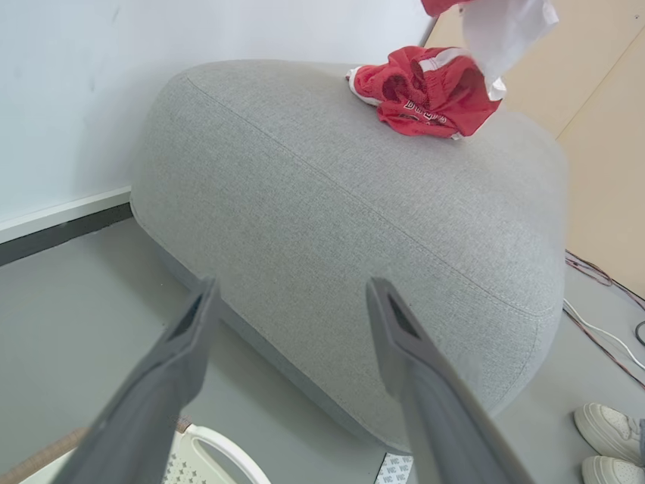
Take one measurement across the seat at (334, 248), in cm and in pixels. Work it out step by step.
Physical size ~ 54.8 cm
Edges: (132, 191), (562, 313)
Size in the image = sqrt((562 - 132)**2 + (313 - 191)**2) = 447 px
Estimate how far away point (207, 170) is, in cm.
43.5
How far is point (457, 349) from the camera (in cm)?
35.6
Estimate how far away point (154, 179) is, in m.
0.49
